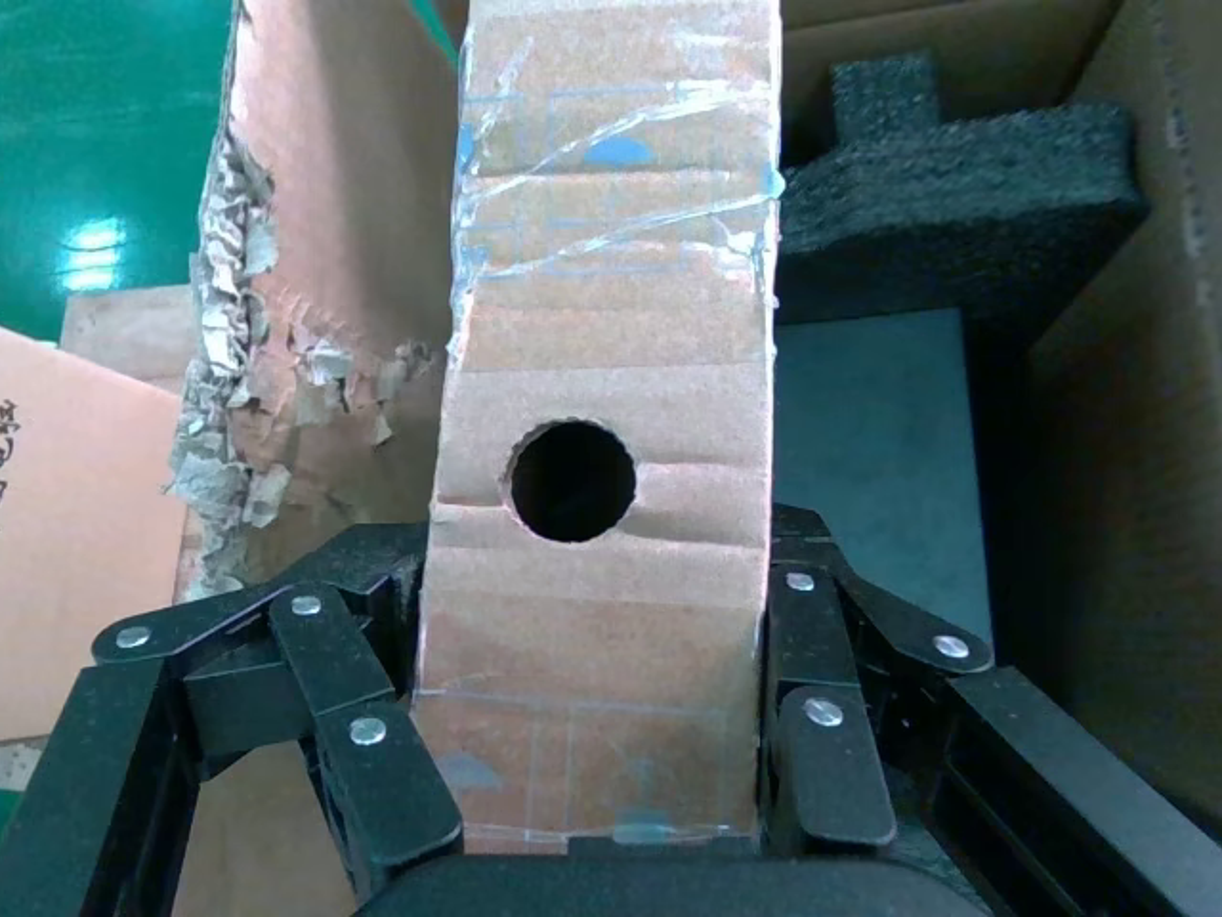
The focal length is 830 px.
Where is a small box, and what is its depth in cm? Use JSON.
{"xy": [600, 421], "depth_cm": 12.8}
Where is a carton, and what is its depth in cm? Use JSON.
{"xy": [1211, 476], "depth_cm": 28.6}
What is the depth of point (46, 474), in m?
0.845
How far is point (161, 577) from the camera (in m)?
1.008
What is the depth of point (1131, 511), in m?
0.344
